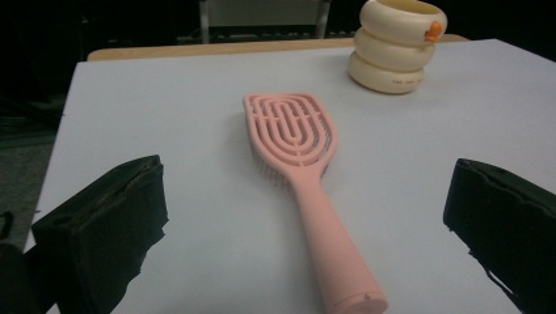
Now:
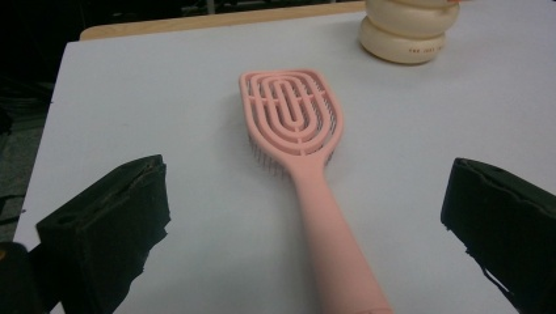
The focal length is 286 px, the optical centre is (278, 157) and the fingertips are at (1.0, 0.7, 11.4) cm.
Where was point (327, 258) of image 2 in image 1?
[326, 252]
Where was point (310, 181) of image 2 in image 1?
[308, 189]
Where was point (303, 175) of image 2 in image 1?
[302, 184]
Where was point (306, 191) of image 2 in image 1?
[305, 197]
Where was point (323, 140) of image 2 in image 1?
[319, 154]
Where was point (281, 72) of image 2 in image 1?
[279, 95]
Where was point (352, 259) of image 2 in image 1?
[349, 253]
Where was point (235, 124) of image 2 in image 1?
[236, 141]
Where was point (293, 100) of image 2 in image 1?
[292, 118]
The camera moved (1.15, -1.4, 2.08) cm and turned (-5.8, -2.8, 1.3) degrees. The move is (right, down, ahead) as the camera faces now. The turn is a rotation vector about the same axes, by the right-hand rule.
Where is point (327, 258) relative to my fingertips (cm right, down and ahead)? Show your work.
In image 1: (326, 252)
Lens distortion: small
Without the rotation = (326, 252) rotated by (5.8, 2.8, -1.3) degrees = (341, 220)
Shift in y = 220 − 258 = -38 px
Pixels from centre = 220 − 157 = 63 px
Depth = (focal length × move down − pixels from centre × move ahead) / shift = (286 × (-1.4) − 63 × 2.08) / (-38) = (-400.4 − 131.04) / (-38) = -531.44 / (-38) = 14.0 cm
Right of the camera = (x − centre x) × depth / focal length = (327 − 278) × 14.0 / 286 = 2.4 cm
Down from the camera = (y − centre y) × depth / focal length = (258 − 157) × 14.0 / 286 = 4.9 cm
From the fingertips = (right, down, depth) − fingertips = (2.4, 4.9, 14.0) − (1.0, 0.7, 11.4) = (1.4, 4.2, 2.6) cm
Between the fingers? no
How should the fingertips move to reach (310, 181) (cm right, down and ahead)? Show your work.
In image 1: (308, 189)
Lens distortion: small
Without the rotation = (308, 189) rotated by (5.8, 2.8, -1.3) degrees = (322, 159)
Shift in y = 159 − 181 = -22 px
Pixels from centre = 159 − 157 = 2 px
Depth = (focal length × move down − pixels from centre × move ahead) / shift = (286 × (-1.4) − 2 × 2.08) / (-22) = (-400.4 − 4.16) / (-22) = -404.56 / (-22) = 18.4 cm
Right of the camera = (x − centre x) × depth / focal length = (310 − 278) × 18.4 / 286 = 2.1 cm
Down from the camera = (y − centre y) × depth / focal length = (181 − 157) × 18.4 / 286 = 1.5 cm
From the fingertips = (right, down, depth) − fingertips = (2.1, 1.5, 18.4) − (1.0, 0.7, 11.4) = (1.1, 0.8, 7.0) cm
Between the fingers? no
